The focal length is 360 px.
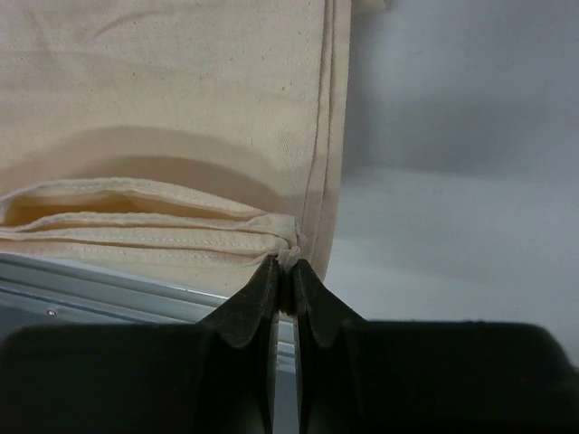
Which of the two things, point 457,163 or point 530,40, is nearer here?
point 530,40

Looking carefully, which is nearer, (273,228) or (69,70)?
(273,228)

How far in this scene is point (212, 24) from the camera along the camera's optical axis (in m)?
0.159

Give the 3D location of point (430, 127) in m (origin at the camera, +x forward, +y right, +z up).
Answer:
(0.169, 0.068, 0.042)

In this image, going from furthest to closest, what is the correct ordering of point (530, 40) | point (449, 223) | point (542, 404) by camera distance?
point (449, 223)
point (530, 40)
point (542, 404)

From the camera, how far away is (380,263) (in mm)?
227

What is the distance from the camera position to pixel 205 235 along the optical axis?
0.549 ft

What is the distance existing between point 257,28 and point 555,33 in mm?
119

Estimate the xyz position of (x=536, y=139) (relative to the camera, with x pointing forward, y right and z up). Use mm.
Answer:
(160, 113, 35)

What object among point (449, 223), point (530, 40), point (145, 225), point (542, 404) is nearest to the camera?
point (542, 404)

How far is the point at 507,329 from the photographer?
0.109 feet

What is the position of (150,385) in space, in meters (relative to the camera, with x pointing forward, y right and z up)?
(0.029, -0.011, -0.014)

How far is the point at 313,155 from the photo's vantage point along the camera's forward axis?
0.172 m

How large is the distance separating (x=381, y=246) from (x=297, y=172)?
0.078m

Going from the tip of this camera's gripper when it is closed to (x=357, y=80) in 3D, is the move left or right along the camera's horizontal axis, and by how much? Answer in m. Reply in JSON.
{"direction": "right", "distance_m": 0.036}

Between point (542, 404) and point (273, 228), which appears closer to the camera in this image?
point (542, 404)

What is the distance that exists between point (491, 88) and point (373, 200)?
78 mm

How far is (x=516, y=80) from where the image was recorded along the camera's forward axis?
14.9 cm

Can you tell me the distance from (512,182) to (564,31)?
6.7 cm

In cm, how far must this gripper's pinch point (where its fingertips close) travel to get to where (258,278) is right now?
3.5

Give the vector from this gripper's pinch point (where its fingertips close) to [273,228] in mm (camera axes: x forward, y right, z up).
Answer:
(5, -3, 13)

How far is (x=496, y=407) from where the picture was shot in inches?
1.13

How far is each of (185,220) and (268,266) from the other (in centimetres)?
6.0

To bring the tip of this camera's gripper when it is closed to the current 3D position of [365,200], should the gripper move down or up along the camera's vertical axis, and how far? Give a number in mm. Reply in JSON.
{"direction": "up", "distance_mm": 28}

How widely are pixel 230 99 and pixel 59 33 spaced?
9.3 cm

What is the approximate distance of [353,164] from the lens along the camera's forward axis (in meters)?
0.190

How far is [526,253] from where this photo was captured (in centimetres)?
19.6
